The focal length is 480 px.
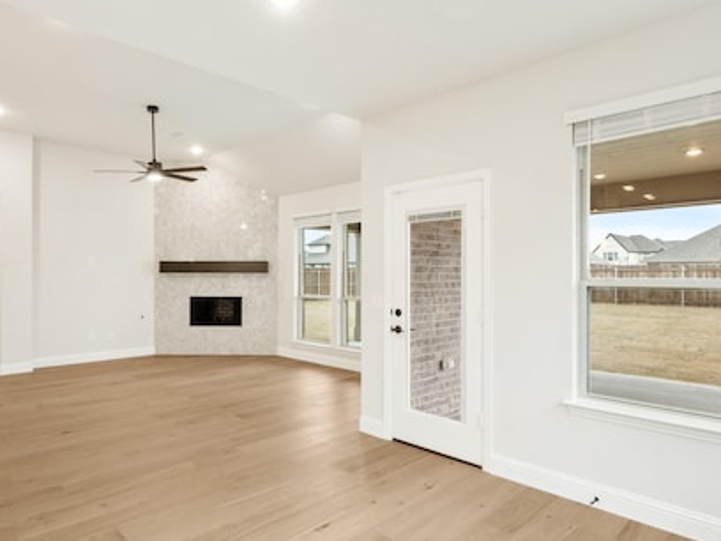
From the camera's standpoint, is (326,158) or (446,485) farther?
(326,158)

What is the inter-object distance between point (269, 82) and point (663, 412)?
3.26 metres

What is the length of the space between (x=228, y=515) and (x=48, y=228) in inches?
230

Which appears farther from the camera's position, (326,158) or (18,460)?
(326,158)

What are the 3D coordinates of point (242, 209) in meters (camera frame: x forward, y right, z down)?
(8.07, -2.03, -1.04)

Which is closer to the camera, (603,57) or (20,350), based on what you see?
(603,57)

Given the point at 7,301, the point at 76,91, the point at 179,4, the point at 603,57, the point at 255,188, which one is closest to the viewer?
the point at 179,4

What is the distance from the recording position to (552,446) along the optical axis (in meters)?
3.15

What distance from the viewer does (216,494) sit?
9.65ft

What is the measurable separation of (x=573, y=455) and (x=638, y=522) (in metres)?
0.45

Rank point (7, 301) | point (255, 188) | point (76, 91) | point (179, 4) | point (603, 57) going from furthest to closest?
point (255, 188), point (7, 301), point (76, 91), point (603, 57), point (179, 4)

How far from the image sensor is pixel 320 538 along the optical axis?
2506 mm

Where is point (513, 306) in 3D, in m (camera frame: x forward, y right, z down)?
(3.33, 1.02, 0.25)

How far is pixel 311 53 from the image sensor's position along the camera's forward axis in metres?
3.04

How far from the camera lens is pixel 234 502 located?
284 cm

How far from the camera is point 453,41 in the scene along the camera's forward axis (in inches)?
115

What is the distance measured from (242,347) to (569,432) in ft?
19.6

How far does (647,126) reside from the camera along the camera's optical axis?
9.31 feet

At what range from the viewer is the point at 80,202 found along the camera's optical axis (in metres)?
7.00

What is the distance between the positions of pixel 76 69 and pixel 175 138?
7.70 feet

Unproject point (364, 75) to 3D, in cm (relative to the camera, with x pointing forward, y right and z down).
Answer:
(335, 2, -135)

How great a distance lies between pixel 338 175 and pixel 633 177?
4368 mm

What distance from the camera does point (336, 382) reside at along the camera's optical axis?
20.2ft
